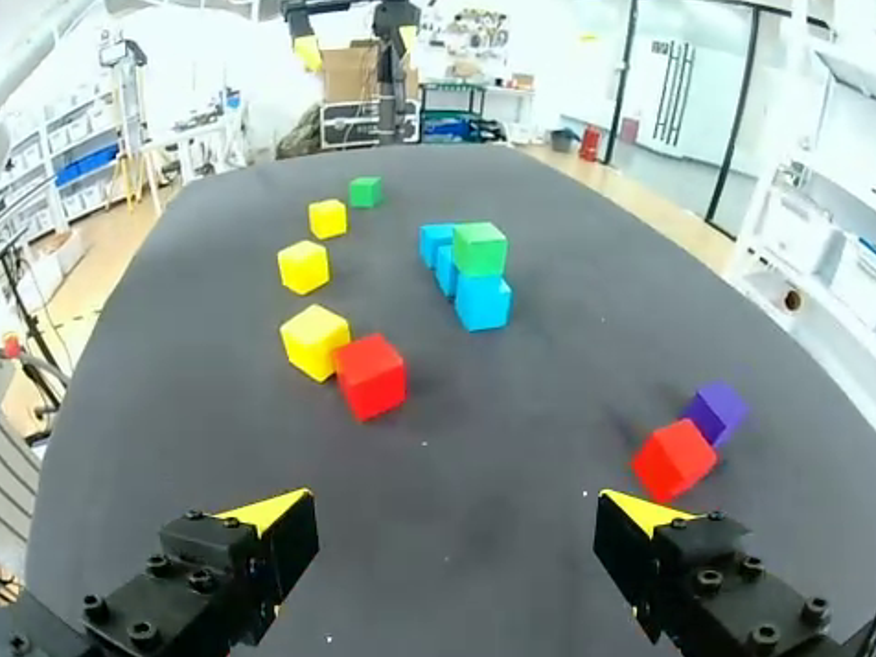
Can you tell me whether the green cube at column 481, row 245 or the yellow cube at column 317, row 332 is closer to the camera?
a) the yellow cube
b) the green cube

a

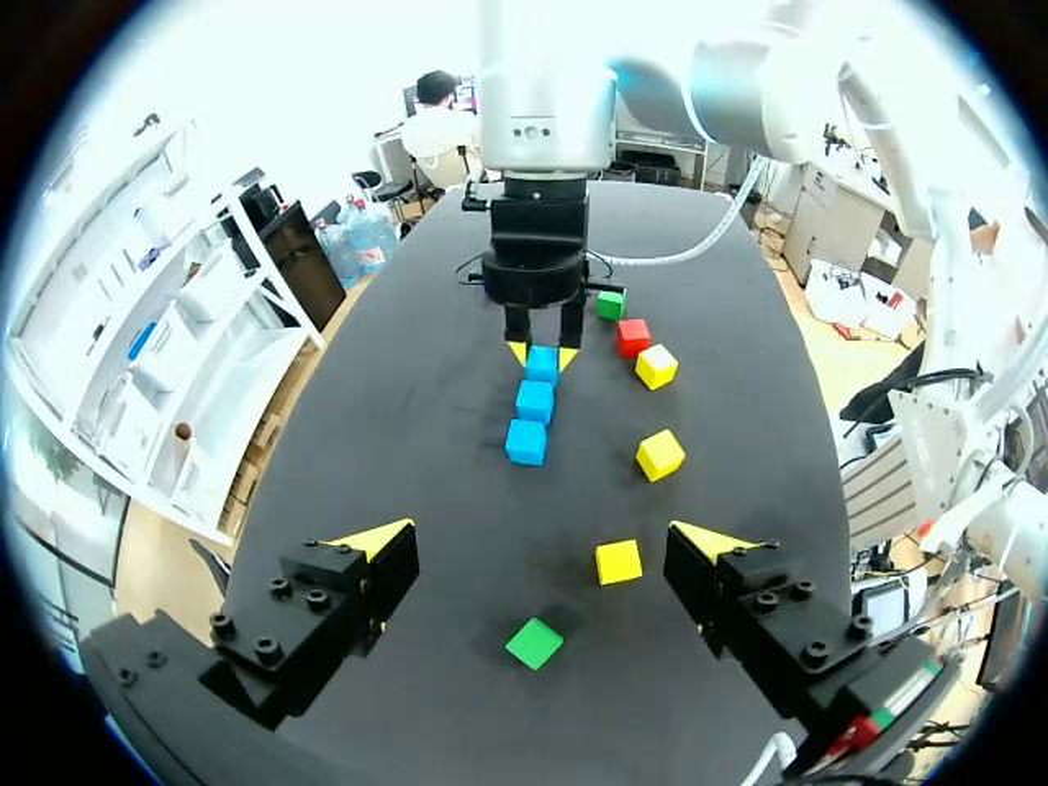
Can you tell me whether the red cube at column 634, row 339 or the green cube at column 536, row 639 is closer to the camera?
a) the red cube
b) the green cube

b

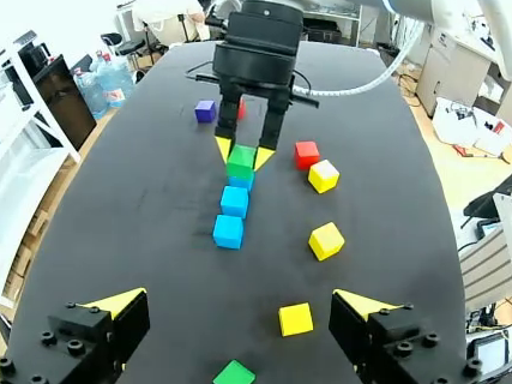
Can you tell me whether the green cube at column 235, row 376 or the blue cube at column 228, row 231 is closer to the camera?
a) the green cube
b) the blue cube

a

